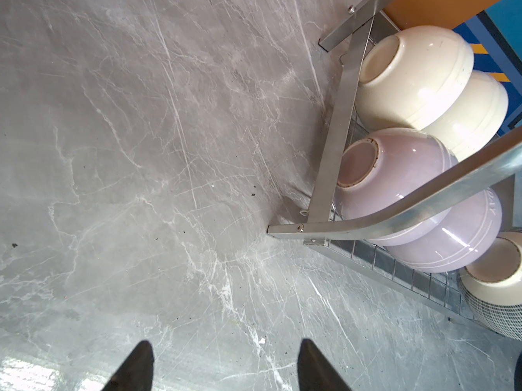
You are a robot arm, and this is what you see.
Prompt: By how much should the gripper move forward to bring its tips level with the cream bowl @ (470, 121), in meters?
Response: Approximately 0.218 m.

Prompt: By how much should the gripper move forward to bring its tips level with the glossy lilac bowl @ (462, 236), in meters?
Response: Approximately 0.143 m.

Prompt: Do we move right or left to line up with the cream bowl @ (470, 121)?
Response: Right, as far as I can tell.

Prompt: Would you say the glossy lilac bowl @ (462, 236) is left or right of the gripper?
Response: Easy: right.

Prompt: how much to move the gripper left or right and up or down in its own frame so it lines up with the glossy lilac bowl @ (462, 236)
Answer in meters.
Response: Shift 0.219 m right and 0.046 m down.

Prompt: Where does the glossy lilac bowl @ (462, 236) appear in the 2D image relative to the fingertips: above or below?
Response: The glossy lilac bowl @ (462, 236) appears above the fingertips in the 2D image.

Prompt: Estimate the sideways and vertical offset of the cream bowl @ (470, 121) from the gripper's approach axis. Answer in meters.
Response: It's 0.253 m right and 0.039 m up.

